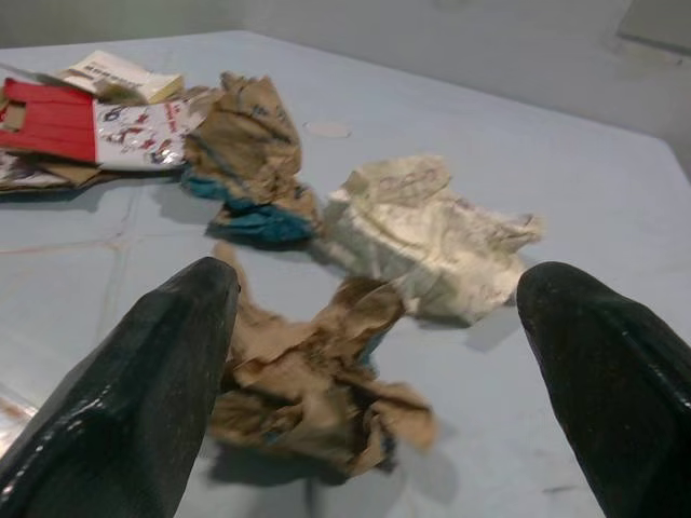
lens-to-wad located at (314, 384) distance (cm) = 14.0
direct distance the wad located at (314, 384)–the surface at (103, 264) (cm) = 15.2
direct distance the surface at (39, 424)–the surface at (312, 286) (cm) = 19.1
